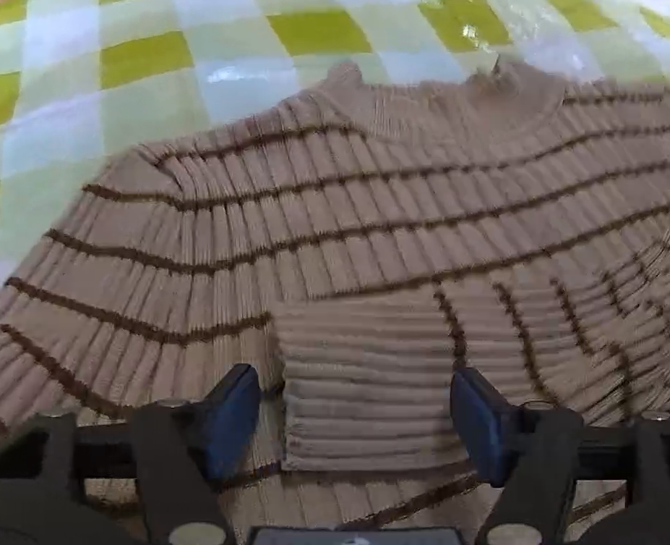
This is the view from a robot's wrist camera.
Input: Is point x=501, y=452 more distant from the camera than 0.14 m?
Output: No
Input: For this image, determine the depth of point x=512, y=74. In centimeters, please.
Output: Approx. 30.2 cm
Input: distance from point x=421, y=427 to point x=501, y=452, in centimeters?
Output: Approx. 7.6 cm
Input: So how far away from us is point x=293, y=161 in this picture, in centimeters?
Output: Approx. 23.1 cm
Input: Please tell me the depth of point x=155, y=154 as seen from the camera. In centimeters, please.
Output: Approx. 22.1 cm
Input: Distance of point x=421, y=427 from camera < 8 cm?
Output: No
